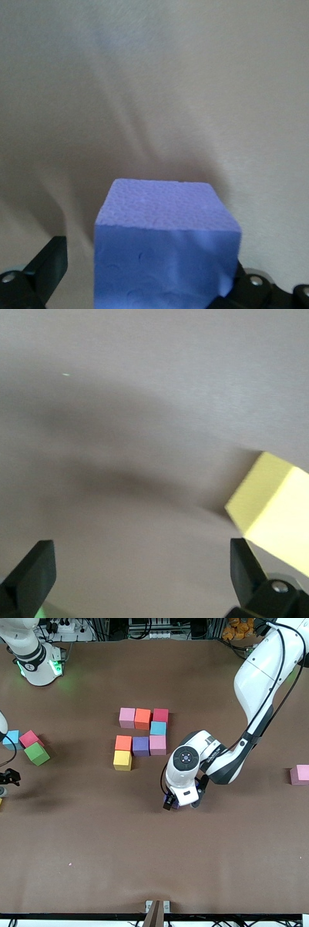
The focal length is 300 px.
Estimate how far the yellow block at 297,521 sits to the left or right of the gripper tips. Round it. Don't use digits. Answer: Ten centimetres to the right
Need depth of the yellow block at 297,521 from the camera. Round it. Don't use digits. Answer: Twenty centimetres
